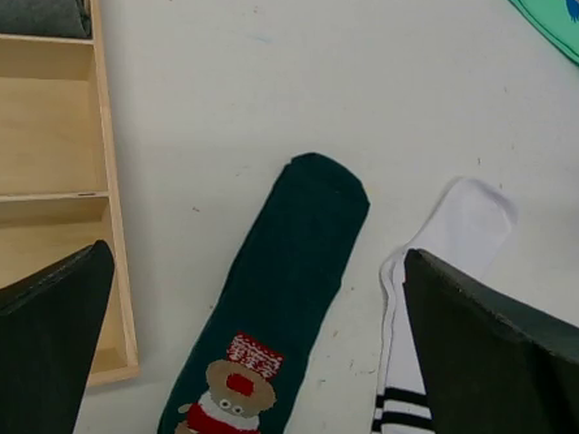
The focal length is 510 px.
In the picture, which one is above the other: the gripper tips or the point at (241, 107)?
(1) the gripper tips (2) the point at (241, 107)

(2) the point at (241, 107)

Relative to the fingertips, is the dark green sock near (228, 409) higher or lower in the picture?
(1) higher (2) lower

(2) lower

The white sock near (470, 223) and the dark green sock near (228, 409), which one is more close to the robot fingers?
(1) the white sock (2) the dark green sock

(2) the dark green sock

